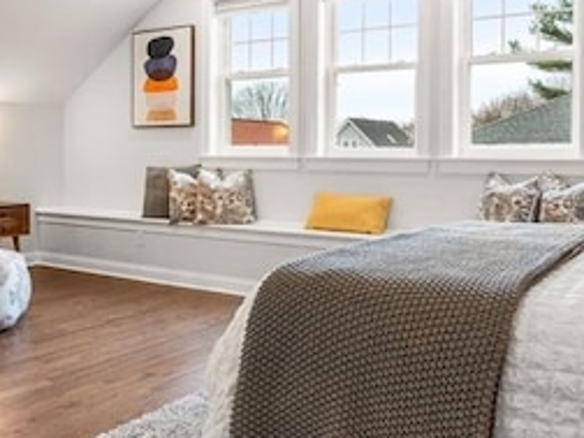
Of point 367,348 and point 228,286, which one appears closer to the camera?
point 367,348

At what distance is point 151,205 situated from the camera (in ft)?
19.6

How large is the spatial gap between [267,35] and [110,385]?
3.46 metres

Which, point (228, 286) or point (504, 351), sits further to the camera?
point (228, 286)

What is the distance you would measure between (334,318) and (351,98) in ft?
13.3

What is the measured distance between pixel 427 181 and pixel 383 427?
3691mm

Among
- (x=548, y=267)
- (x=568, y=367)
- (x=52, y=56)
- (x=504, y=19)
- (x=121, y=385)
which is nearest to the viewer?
(x=568, y=367)

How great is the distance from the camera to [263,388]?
1684mm

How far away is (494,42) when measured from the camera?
4905 millimetres

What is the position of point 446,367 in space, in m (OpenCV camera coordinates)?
(0.30, 0.29, 1.46)

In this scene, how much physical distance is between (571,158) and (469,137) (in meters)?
0.70

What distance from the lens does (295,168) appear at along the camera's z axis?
221 inches

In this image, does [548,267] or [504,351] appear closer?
[504,351]

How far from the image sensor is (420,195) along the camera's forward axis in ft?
16.7

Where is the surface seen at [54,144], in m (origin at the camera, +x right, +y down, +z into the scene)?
(-2.22, -0.69, 6.84)

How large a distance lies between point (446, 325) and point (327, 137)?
13.6ft

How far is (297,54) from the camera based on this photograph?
5543 mm

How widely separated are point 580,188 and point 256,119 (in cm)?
267

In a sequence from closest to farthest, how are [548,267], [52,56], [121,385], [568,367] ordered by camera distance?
[568,367] → [548,267] → [121,385] → [52,56]

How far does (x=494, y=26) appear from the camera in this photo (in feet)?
16.1

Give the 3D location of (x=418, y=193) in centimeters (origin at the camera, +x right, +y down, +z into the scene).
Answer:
(86, -18, 511)

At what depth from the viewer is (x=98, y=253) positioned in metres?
6.29

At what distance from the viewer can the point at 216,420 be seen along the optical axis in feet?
5.82
